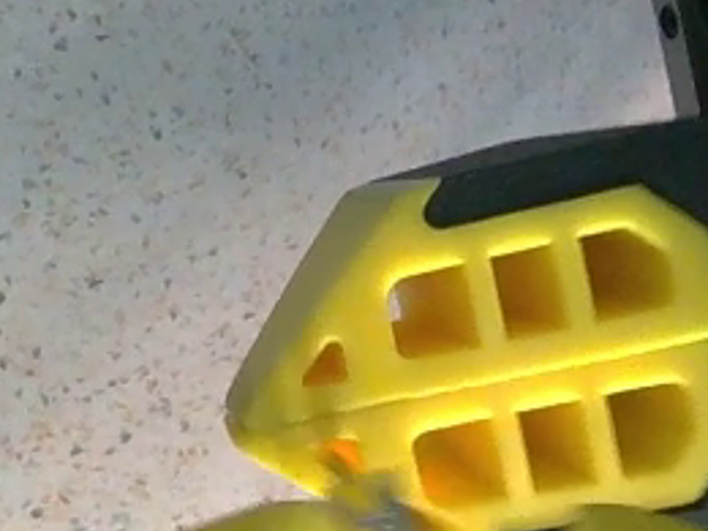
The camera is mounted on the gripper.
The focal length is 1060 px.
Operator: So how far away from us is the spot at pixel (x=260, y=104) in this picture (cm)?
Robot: The camera is 31.7 cm from the spot at pixel (x=260, y=104).
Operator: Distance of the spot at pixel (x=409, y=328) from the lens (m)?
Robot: 0.133 m, roughly.
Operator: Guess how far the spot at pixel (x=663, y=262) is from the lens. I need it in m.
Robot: 0.124 m or so.
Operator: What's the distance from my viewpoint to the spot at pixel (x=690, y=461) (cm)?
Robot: The camera is 12.6 cm from the spot at pixel (x=690, y=461).
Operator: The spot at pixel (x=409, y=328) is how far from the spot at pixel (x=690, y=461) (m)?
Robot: My estimate is 0.037 m.
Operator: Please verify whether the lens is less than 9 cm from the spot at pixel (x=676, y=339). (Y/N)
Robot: N
